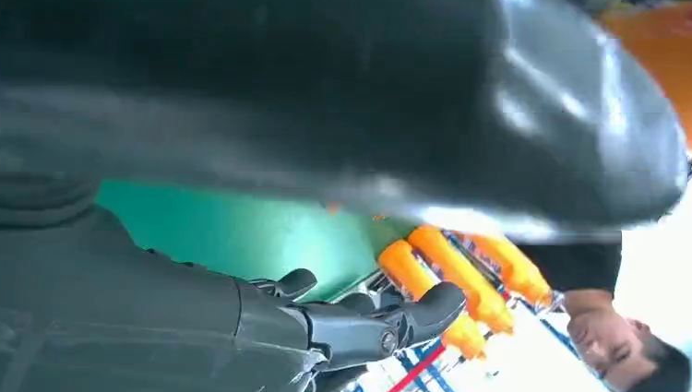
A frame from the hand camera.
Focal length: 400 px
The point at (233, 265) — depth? 20.2 inches.
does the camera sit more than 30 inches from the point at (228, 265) No.
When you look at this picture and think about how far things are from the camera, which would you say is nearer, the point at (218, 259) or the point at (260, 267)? The point at (218, 259).
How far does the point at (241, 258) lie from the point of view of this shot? 20.2 inches.
